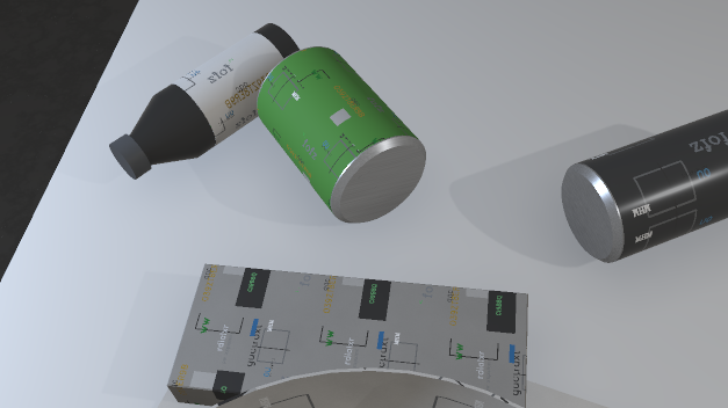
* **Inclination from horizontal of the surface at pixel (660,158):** 3°
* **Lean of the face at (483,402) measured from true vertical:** 2°
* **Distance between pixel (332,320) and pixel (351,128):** 4.7 inches
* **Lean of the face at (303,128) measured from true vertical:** 43°
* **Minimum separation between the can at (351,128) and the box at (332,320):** 1.8 inches
